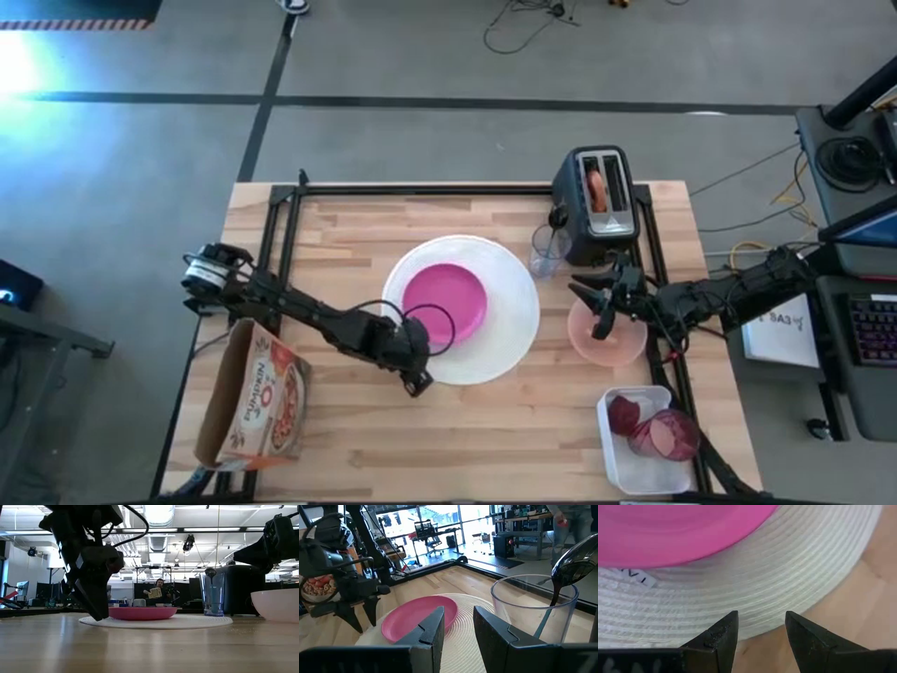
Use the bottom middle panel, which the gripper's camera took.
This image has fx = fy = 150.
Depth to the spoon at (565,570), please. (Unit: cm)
Approximately 17.3 cm.
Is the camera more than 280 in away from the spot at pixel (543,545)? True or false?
false
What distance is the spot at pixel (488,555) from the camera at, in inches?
Maybe 154.0 in.
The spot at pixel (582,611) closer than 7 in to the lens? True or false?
false
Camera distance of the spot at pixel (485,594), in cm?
46.1 cm from the camera.
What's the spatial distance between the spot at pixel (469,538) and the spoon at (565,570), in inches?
It's about 167.6 in.
